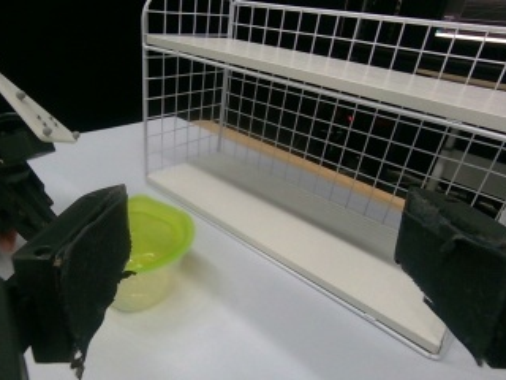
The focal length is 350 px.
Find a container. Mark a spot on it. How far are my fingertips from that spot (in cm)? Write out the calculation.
Where the fingertips would meet: pixel (255, 209), depth ≈ 11.2 cm
Container: pixel (160, 224), depth ≈ 33.9 cm
Forward = object depth - fingertip depth = 33.9 - 11.2 = 22.7 cm
Right of the fingertips ≈ -7.6 cm
Down from the fingertips ≈ 2.7 cm
Total distance = sqrt(forward^2 + right^2 + down^2) = sqrt(22.7^2 + (-7.6)^2 + 2.7^2) = 24.1 cm
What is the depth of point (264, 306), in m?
0.32
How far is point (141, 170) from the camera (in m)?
0.54
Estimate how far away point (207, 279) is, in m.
0.34
